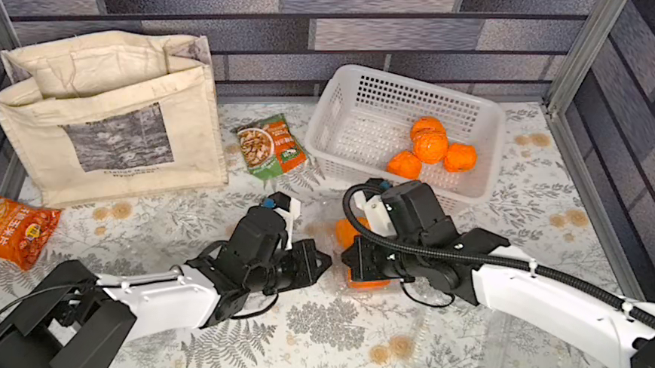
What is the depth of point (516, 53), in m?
1.190
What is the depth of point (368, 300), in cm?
94.1
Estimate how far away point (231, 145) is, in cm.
116.1
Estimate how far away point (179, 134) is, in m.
0.979
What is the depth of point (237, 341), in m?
0.894
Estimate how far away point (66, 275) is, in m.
0.509
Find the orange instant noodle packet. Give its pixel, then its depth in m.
(7, 229), 0.974 m
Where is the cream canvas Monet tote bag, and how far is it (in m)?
(93, 116), 0.871 m
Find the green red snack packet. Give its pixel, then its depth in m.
(269, 147), 1.125 m
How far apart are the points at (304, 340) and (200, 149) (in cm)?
38.4
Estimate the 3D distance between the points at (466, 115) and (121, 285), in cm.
82.9
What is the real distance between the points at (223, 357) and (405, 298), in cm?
31.3
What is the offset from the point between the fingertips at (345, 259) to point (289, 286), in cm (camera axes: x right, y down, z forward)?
-9.2, 2.7, -6.7
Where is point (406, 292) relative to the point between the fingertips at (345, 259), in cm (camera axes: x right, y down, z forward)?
6.9, 2.5, -11.4
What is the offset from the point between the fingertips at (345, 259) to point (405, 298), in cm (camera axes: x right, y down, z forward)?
6.7, 3.1, -11.9
